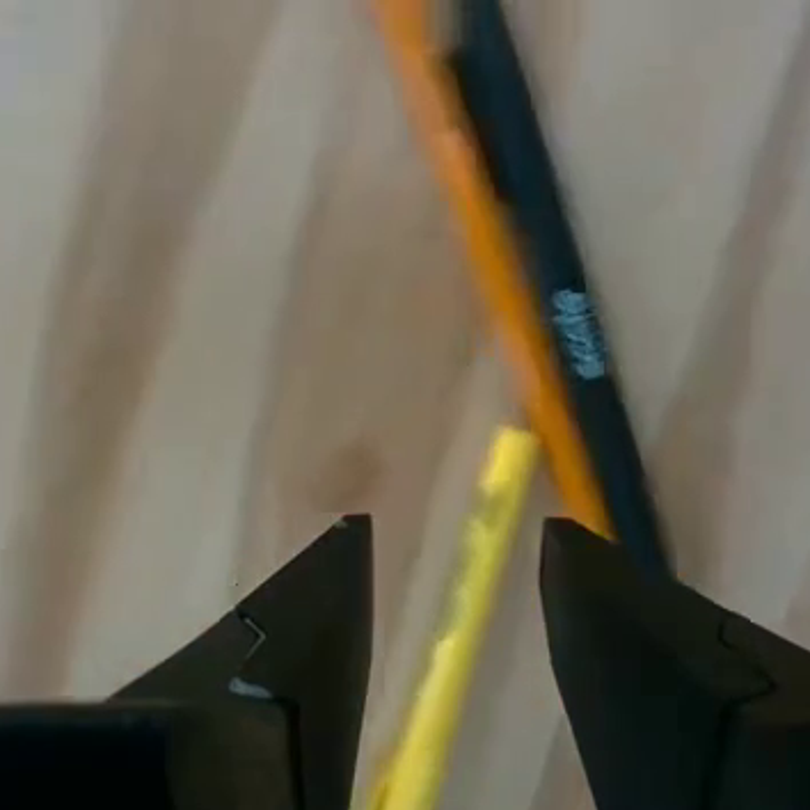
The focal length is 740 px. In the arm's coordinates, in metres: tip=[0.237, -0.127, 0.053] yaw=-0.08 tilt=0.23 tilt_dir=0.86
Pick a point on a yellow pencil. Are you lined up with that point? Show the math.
Yellow pencil: pixel (408, 788)
Where the gripper would land: (397, 459)
Offset right in the image ≈ 0.003 m
Offset up in the image ≈ -0.084 m
Image right, in the arm's axes = (cos(yaw), sin(yaw)) = (cos(-0.08), sin(-0.08)) = (0.997, -0.080)
Image up, in the arm's axes = (-sin(yaw), cos(yaw)) = (0.080, 0.997)
Move = offset right · image right + offset up · image up = 0.003 · (0.997, -0.080) + (-0.084) · (0.080, 0.997) = (-0.004, -0.084) m
New position = tip + move = (0.237, -0.127) + (-0.004, -0.084) = (0.233, -0.211) m
Length of the move = √((-0.004)² + (-0.084)²) = 0.084 m
Lined up (within 0.02 m)? 0.084 ≥ 0.02, so no
